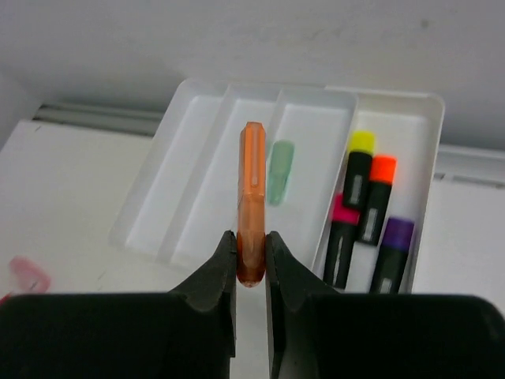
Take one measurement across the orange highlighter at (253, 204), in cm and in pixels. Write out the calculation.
True span ≈ 1.2 cm
Edges: (238, 204), (264, 204)
Apparent span = 264 - 238 = 26 px
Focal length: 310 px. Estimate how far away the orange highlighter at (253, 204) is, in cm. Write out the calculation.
Distance from the camera = focal length · true span / apparent span = 310 · 1.2 / 26 = 14.3 cm
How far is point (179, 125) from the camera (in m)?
0.47
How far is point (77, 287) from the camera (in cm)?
42.0
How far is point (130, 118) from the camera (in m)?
0.54
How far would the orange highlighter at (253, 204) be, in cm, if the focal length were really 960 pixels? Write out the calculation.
Distance from the camera = focal length · true span / apparent span = 960 · 1.2 / 26 = 44.3 cm
